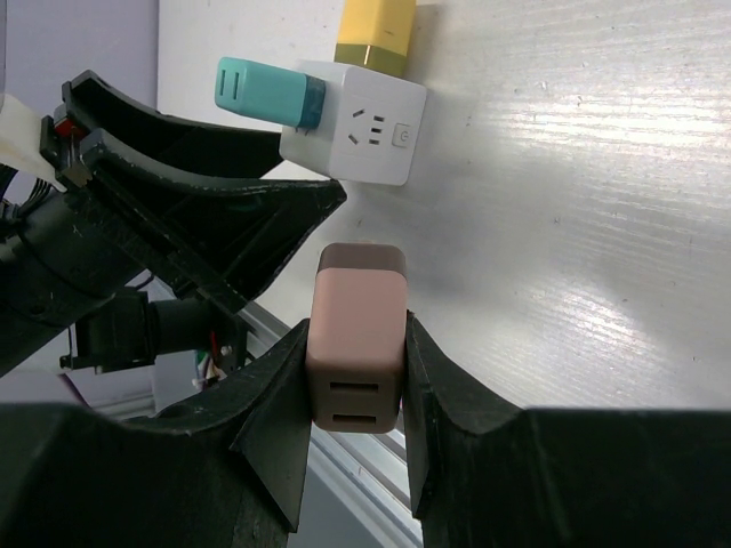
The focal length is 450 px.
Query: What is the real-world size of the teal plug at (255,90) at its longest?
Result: 5.5 centimetres.
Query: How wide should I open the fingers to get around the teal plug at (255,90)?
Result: 2.6 centimetres.
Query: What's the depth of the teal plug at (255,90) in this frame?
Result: 21.7 centimetres.
